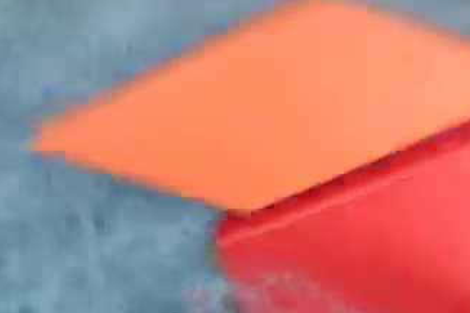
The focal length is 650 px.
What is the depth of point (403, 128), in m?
0.091
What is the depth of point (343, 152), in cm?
9.3
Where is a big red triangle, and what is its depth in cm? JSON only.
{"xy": [417, 255], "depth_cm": 10.6}
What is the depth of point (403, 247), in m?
0.105
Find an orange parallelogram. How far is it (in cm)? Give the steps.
Position in the image: (302, 99)
Edge pixels: (252, 16), (323, 182)
Size in the image = sqrt((323 - 252)**2 + (182 - 16)**2) = 181 px
True size ~ 2.6 cm
Depth = focal length * true size / size in the image = 650 * 2.6 / 181 = 9.3 cm
